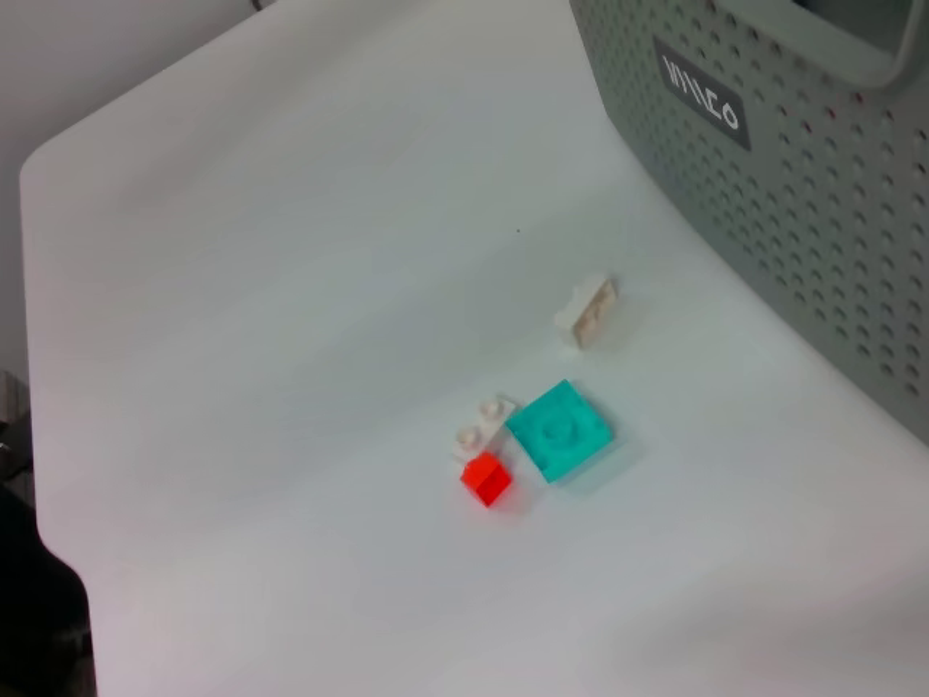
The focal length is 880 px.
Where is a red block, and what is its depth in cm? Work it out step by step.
Location: (485, 479)
Edges: (472, 462), (501, 491)
Size in pixels = √((501 - 472)² + (491 - 462)²) = 41 px
Actual size ≈ 1.7 cm
Depth = focal length · actual size / size in pixels = 880 · 1.7 / 41 = 36.5 cm
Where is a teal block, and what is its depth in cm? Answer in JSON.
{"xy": [559, 430], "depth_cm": 35.0}
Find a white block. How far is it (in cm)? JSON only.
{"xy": [482, 424], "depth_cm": 36.5}
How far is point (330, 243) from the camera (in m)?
0.49
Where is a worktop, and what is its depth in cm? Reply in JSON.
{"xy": [291, 291], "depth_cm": 47.9}
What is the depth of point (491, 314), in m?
0.41
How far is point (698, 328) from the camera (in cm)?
36.4
